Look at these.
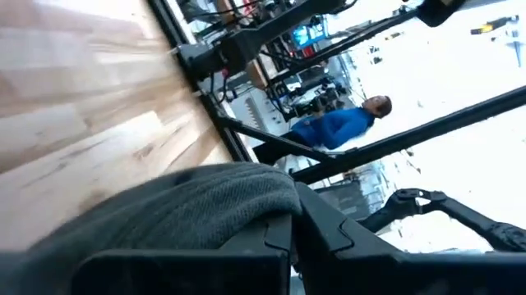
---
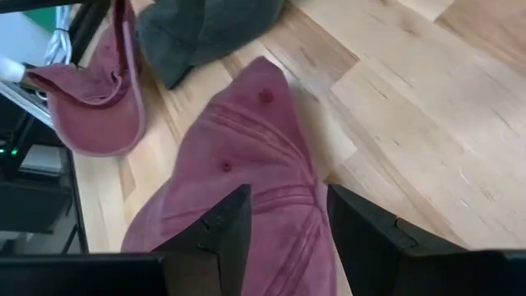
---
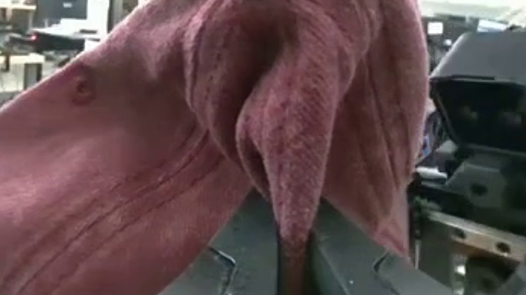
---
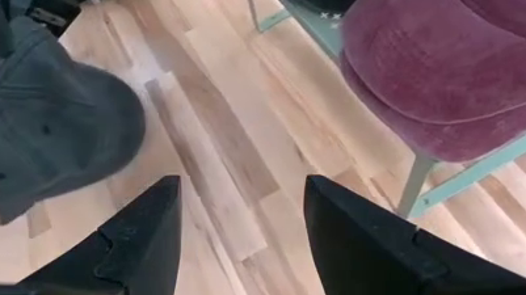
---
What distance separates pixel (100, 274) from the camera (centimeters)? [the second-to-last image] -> 10.0 cm
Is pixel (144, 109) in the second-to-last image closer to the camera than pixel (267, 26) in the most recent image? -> yep
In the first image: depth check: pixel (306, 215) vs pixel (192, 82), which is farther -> pixel (192, 82)
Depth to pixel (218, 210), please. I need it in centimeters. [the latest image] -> 49.4 cm
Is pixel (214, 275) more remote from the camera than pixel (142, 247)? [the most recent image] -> yep
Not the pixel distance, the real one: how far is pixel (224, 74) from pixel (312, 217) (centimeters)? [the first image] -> 61.9 cm
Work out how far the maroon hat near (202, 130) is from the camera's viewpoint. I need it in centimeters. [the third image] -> 10.6 cm
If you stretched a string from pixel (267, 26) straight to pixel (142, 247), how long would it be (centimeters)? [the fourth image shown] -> 56.3 cm
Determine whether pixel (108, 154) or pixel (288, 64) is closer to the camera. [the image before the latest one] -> pixel (288, 64)
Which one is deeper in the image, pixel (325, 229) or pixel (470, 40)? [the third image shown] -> pixel (470, 40)
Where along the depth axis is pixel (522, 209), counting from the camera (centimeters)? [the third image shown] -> 22.8 cm
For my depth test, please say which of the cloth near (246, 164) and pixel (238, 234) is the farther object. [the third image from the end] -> the cloth near (246, 164)
